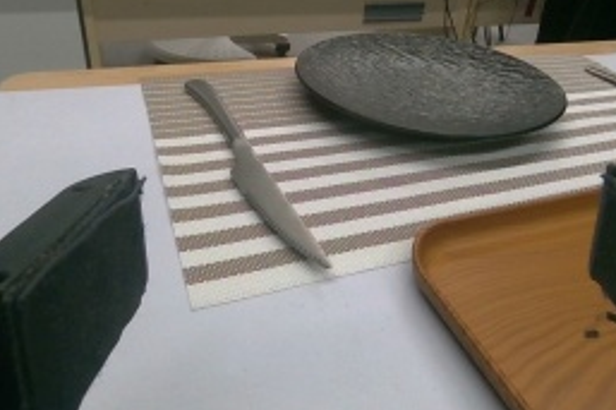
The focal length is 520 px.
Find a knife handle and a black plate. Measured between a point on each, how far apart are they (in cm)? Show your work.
Knife handle: pixel (200, 89), depth: about 39.5 cm
Black plate: pixel (427, 85), depth: about 42.6 cm
Difference across the image: about 18.0 cm
Depth difference = 42.6 - 39.5 = 3.1 cm
Total distance = sqrt(difference across the image^2 + depth difference^2) = sqrt(18.0^2 + 3.1^2) = 18.3 cm
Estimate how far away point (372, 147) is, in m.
0.34
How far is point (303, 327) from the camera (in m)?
0.21
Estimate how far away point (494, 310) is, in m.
0.22
